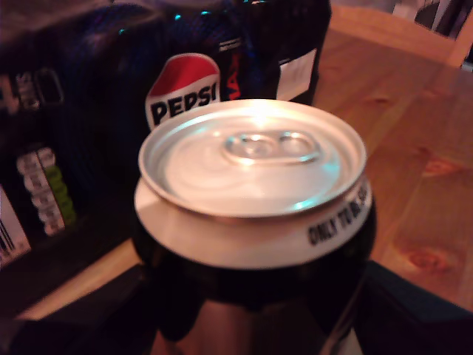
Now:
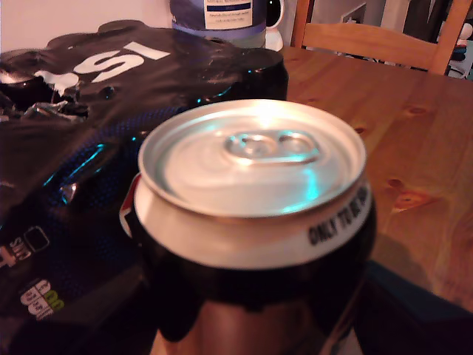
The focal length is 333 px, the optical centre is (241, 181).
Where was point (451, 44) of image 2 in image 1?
[468, 43]
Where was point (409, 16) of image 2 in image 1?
hidden
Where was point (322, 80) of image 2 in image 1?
[342, 53]
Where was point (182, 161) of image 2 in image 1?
moved
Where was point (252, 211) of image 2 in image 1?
moved
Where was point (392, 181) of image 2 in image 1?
[420, 149]
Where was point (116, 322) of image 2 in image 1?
on the gripper
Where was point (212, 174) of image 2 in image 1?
moved
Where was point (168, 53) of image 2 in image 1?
out of view
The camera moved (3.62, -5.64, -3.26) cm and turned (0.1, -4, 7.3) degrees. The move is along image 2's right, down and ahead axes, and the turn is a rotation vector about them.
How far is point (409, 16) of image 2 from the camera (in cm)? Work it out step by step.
Match in image 1: hidden, so can't triangulate
Depth by eye ≈ 135.4 cm
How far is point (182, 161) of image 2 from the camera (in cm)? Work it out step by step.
Match in image 1: it moved, so can't triangulate
Depth by eye ≈ 7.6 cm
